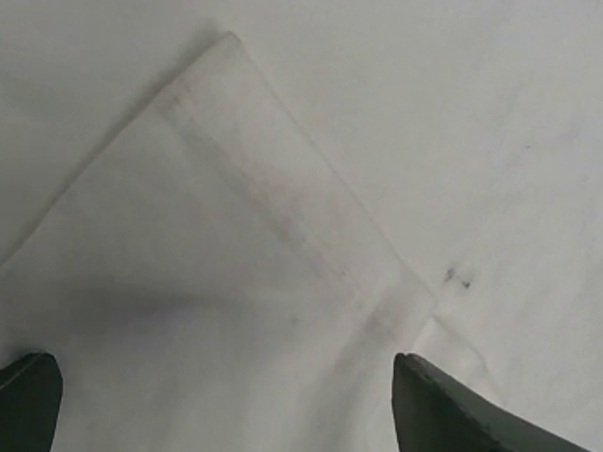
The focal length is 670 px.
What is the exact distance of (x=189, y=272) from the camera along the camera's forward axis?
0.161 meters

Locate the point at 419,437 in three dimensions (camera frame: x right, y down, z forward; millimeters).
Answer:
(22, 40, 124)

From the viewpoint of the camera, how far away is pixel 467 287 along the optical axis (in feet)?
0.739

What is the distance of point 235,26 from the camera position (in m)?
0.148

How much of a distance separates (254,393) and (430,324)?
2.63 inches

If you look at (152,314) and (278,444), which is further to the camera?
(278,444)

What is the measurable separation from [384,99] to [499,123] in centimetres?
4.8

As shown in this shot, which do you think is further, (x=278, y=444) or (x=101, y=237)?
(x=278, y=444)

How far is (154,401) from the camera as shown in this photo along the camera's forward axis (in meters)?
0.167

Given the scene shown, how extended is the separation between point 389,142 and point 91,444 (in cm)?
11.1

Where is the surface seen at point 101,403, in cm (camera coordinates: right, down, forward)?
(-4.9, 4.3, 15.8)

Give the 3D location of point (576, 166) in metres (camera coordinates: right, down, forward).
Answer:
(0.096, -0.021, 0.239)

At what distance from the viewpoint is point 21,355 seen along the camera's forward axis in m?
0.142

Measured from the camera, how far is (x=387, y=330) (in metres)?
0.209

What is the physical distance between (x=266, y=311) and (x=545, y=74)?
0.115 metres

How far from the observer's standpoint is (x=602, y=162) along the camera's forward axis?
24.7 cm

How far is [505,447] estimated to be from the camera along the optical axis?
3.62 inches

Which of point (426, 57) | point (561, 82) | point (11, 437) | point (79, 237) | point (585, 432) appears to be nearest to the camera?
point (11, 437)

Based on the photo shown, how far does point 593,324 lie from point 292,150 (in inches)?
7.08

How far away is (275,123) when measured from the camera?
162 millimetres

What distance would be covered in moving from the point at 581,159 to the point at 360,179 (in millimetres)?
99

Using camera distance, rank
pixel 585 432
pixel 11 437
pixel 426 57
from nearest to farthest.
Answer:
pixel 11 437
pixel 426 57
pixel 585 432

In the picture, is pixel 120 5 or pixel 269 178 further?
pixel 269 178
